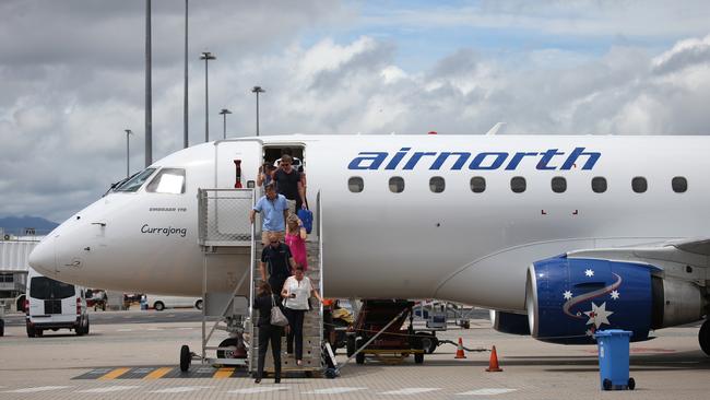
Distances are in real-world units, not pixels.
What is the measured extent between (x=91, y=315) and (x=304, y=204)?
53.3 meters

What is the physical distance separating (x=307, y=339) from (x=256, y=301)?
1.78m

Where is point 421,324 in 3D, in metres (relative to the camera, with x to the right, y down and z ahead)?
(2.45, 4.60, 43.97)

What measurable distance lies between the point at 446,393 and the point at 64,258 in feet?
27.6

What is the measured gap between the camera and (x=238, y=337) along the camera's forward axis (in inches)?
872

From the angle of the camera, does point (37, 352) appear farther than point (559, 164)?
Yes

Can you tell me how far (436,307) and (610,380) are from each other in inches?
903

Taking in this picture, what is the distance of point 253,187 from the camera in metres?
22.2

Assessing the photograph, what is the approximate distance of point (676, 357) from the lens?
25281 mm

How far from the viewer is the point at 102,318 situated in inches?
2506

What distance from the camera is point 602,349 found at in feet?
57.9

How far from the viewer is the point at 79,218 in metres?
22.2

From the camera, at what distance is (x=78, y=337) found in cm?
4031

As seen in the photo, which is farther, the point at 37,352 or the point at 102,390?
the point at 37,352

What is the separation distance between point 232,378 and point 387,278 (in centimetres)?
392

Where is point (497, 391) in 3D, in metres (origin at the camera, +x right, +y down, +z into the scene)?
(2.09, 2.82, 17.39)

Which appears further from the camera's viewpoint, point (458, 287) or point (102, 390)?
point (458, 287)

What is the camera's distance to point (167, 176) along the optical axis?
2252 centimetres

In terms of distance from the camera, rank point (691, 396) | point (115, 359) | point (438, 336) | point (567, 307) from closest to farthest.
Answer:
point (691, 396), point (567, 307), point (115, 359), point (438, 336)

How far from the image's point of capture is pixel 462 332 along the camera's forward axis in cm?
3975

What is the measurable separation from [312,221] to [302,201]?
667mm

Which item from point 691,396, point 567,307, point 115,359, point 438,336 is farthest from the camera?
point 438,336

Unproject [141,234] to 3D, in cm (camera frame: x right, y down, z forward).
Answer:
(-398, 64, 2205)
